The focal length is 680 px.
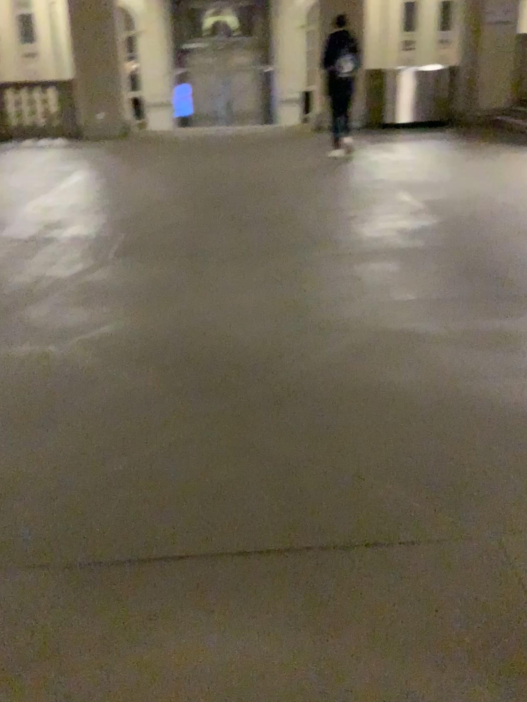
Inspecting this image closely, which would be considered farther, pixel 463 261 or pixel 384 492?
pixel 463 261

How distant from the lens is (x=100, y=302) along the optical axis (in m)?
3.93

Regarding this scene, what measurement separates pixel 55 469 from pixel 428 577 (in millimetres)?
1282

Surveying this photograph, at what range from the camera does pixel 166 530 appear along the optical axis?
2.04 m

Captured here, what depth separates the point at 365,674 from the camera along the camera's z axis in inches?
61.0

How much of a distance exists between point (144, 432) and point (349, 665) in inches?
49.4

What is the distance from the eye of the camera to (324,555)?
1926 millimetres

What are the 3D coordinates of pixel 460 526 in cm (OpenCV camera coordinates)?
(58, 52, 201)

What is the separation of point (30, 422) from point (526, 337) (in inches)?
90.5

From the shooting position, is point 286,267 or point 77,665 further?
point 286,267

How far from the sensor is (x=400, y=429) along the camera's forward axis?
2.53 m

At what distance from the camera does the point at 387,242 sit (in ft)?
16.2

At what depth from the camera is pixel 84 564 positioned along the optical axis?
1.91 meters

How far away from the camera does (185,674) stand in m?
1.57

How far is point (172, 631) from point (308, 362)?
1.58 metres

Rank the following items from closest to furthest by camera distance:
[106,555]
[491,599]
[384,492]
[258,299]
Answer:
1. [491,599]
2. [106,555]
3. [384,492]
4. [258,299]

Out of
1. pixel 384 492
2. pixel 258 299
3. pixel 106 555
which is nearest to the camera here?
pixel 106 555

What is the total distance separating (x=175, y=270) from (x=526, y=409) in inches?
99.4

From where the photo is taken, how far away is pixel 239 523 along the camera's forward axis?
206 cm

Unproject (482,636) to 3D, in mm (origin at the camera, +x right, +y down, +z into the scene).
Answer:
(521, 681, 1634)

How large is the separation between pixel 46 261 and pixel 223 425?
2744mm

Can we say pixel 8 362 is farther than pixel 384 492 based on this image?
Yes

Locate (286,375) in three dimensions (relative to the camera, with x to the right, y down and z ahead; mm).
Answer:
(101, 105, 2967)
